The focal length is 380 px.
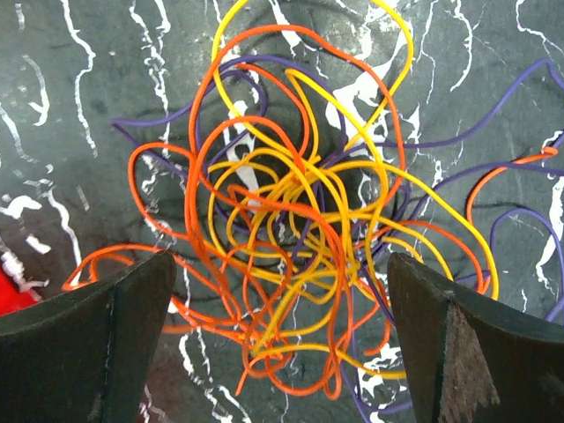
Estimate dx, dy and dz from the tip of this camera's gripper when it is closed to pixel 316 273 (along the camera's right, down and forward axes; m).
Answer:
(0.018, 0.011, 0.035)

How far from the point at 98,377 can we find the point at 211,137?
10.0 centimetres

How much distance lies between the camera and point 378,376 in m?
0.218

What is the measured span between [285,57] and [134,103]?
0.066 m

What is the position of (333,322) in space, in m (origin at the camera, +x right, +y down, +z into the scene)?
(0.025, 0.053, 0.183)

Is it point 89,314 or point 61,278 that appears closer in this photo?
point 89,314

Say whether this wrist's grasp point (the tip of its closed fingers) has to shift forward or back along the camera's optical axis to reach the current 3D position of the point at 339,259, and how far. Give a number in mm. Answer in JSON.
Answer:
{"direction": "forward", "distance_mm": 21}

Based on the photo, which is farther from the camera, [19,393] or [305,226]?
[305,226]

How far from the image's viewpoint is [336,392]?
0.223 meters

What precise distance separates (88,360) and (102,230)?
0.358 ft

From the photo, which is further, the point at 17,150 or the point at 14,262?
the point at 14,262

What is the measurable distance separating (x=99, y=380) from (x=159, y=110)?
0.110m

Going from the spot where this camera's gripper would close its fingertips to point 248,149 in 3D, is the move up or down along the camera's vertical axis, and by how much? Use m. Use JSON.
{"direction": "up", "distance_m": 0.047}

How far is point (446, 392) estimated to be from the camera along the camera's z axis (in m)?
0.090

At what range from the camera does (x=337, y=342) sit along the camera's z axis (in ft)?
0.676

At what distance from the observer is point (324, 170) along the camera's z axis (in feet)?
0.544

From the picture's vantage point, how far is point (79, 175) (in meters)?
0.176

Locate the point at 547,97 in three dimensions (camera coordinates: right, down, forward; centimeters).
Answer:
(11.3, -4.9, 15.7)

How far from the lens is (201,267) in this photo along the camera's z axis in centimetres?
19.3

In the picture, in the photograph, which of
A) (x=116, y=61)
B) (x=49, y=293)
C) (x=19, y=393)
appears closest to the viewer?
(x=19, y=393)

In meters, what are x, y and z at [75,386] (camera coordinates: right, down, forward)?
(-0.045, 0.038, 0.084)

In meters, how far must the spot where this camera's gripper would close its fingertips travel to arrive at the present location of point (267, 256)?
0.035

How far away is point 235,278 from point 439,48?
0.458 ft

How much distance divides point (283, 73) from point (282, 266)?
9.1 cm

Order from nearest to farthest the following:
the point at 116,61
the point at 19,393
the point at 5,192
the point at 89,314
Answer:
1. the point at 19,393
2. the point at 89,314
3. the point at 116,61
4. the point at 5,192

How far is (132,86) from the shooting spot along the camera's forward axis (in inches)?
6.35

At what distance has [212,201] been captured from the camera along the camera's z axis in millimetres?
177
